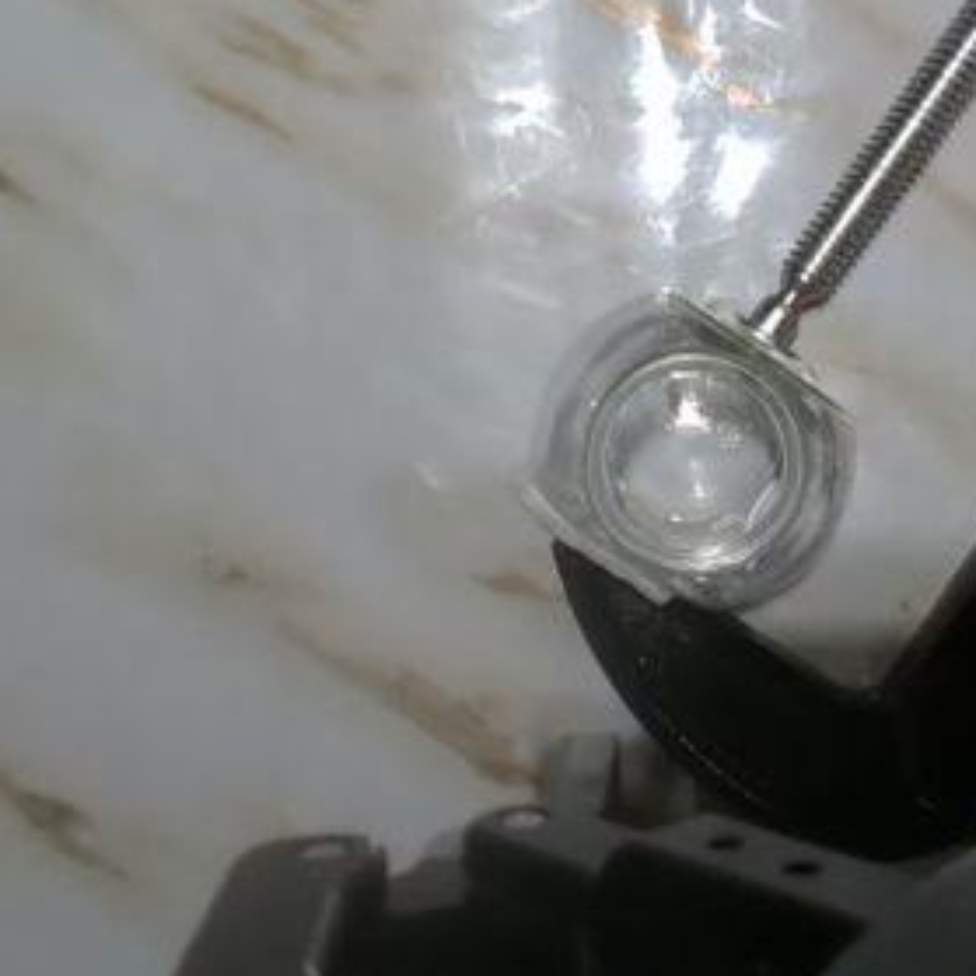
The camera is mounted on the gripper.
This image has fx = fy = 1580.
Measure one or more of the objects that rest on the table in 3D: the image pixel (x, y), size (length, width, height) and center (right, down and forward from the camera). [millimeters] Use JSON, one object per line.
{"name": "clear glass jar", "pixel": [676, 449], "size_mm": [83, 70, 20], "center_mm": [54, -8, 411]}

